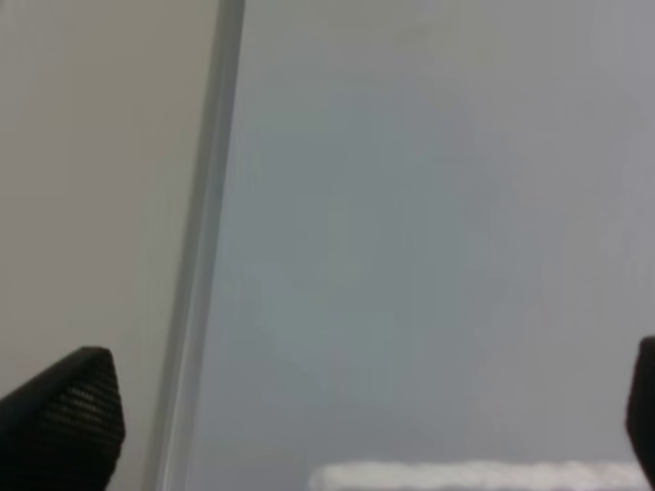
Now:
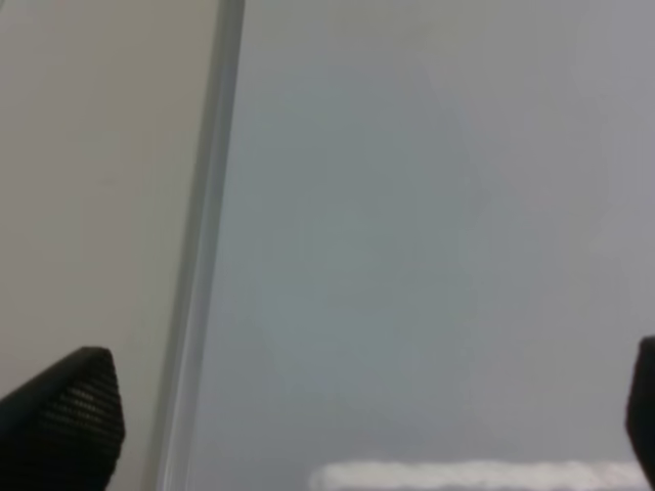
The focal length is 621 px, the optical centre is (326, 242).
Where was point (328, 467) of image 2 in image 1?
[326, 469]
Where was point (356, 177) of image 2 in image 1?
[356, 177]
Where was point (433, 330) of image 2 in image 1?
[433, 331]
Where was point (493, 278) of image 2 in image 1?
[493, 278]
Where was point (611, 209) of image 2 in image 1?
[611, 209]
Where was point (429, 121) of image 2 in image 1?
[429, 121]
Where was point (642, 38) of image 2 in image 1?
[642, 38]
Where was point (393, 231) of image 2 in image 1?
[393, 231]
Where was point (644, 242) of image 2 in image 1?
[644, 243]
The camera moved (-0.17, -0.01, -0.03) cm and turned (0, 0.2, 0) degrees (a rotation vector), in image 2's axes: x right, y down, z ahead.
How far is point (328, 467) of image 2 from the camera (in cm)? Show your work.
Match in image 1: (326, 469)
Lens distortion: small
With the camera's turn undone = (326, 469) rotated by (0, -0.2, 0) degrees = (324, 469)
Shift in x = 324 - 328 = -4 px, too small to triangulate
Estimated depth ~ 36.7 cm
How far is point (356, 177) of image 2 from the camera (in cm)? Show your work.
Match in image 1: (356, 177)
Lens distortion: small
With the camera's turn undone = (356, 177) rotated by (0, -0.2, 0) degrees = (354, 177)
Shift in x = 354 - 356 = -2 px, too small to triangulate
Estimated depth ~ 44.8 cm
